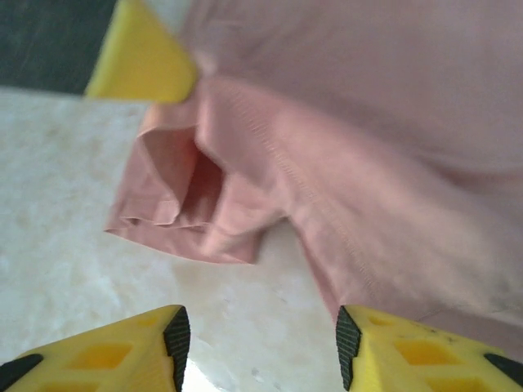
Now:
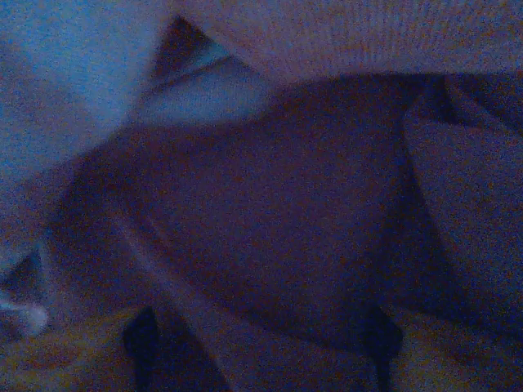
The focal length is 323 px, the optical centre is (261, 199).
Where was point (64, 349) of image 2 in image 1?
on the gripper
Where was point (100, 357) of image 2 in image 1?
on the gripper
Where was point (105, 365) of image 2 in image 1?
on the gripper
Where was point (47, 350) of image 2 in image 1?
on the gripper
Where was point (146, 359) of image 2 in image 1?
on the gripper
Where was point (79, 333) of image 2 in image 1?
on the gripper
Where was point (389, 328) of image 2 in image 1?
on the gripper
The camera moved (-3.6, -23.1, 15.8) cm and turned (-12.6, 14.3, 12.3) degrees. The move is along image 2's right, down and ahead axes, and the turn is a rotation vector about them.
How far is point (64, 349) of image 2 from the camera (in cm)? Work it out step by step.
Same point in image 1: it moves with the camera, so can't triangulate
Estimated depth ≈ 7.1 cm
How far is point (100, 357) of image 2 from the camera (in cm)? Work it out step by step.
Same point in image 1: it moves with the camera, so can't triangulate
Estimated depth ≈ 6.7 cm
